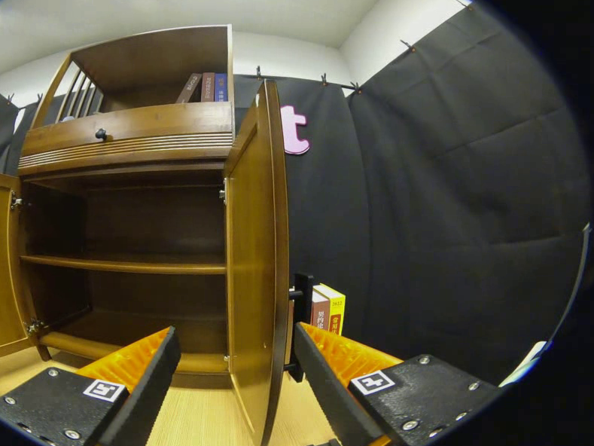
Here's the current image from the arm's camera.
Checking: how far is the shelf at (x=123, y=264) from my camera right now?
37.2 cm

